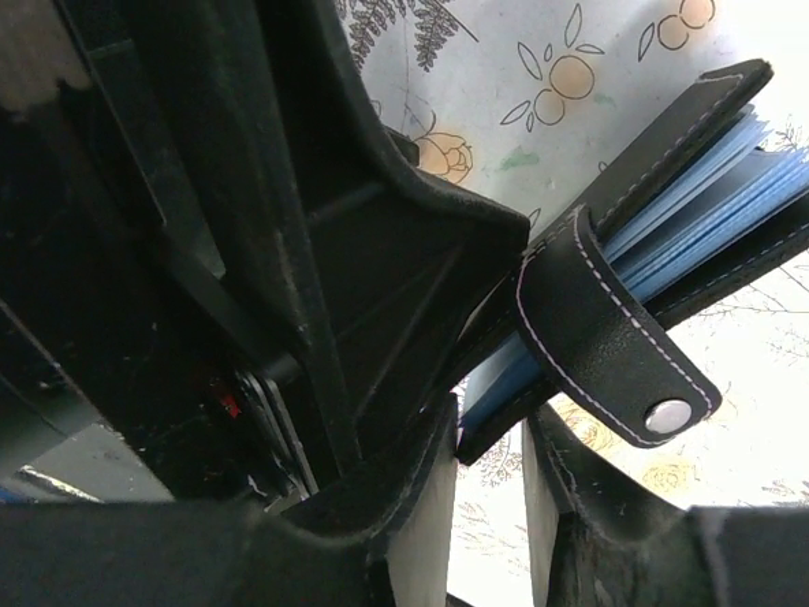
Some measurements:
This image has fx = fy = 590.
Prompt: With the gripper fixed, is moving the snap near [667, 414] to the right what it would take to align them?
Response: no

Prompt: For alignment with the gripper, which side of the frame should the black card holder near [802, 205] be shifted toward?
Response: left

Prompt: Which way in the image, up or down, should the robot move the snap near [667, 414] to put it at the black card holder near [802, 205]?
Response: up

